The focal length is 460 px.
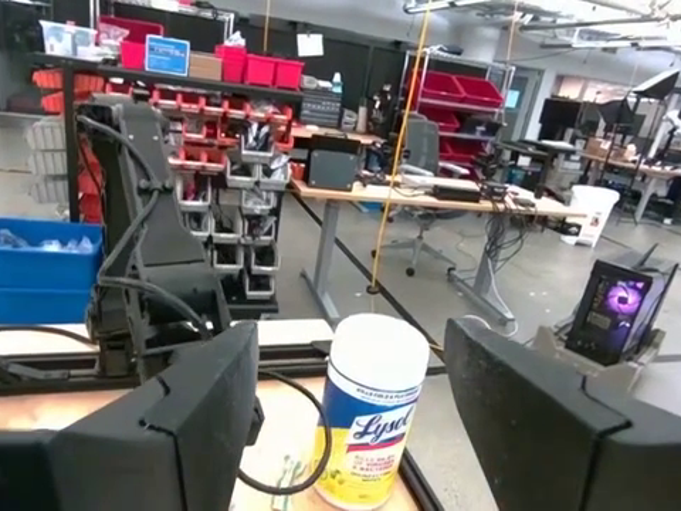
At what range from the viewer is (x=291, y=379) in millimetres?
735

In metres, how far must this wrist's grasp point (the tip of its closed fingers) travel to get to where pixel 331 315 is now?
2.637

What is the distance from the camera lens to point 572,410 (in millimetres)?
66

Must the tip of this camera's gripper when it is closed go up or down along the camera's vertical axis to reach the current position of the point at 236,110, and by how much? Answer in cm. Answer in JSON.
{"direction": "up", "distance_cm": 72.0}

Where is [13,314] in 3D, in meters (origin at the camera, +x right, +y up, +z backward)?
(-1.539, -0.277, -2.045)

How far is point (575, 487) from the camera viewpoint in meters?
0.065

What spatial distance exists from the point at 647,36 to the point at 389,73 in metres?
3.002

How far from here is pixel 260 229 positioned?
247.2 cm

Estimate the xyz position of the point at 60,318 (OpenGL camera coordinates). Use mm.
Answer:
(-1344, -303, -2105)

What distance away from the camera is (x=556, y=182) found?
4.659m

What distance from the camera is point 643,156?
203.05 inches

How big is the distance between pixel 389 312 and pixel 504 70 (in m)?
3.762

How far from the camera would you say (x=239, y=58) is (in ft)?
7.316

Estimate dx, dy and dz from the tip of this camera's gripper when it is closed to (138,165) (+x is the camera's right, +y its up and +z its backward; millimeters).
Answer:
(-193, 104, -313)

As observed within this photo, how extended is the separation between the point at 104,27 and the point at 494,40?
177.99 inches

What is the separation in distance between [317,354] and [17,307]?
1915 millimetres

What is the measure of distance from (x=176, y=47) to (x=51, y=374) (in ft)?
6.176

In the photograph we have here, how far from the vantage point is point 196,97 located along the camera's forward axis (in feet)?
6.982

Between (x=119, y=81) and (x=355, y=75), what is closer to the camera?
(x=119, y=81)

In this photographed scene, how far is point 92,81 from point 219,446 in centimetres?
263.9

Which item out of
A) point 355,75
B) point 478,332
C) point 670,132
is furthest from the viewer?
point 670,132

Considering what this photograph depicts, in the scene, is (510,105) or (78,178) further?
(510,105)

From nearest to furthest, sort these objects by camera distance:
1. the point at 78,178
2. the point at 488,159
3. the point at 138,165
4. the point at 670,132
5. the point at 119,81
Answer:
1. the point at 138,165
2. the point at 119,81
3. the point at 78,178
4. the point at 488,159
5. the point at 670,132

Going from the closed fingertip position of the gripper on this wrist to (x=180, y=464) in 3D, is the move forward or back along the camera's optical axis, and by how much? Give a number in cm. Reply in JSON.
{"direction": "back", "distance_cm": 5.1}

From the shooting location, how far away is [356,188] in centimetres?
250.6

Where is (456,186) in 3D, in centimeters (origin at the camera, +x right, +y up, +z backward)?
(67.4, 40.5, -278.4)

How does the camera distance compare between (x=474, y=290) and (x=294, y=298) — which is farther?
(x=474, y=290)
